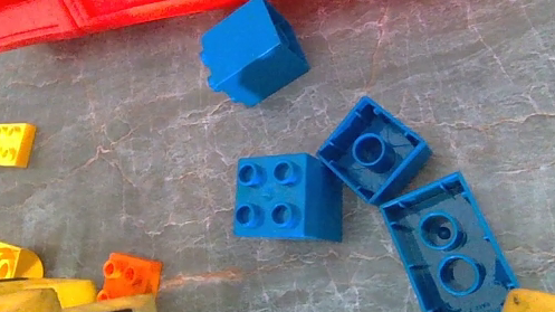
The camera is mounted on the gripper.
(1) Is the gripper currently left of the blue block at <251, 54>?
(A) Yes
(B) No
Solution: (B)
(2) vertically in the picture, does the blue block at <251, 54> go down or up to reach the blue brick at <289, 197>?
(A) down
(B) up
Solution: (A)
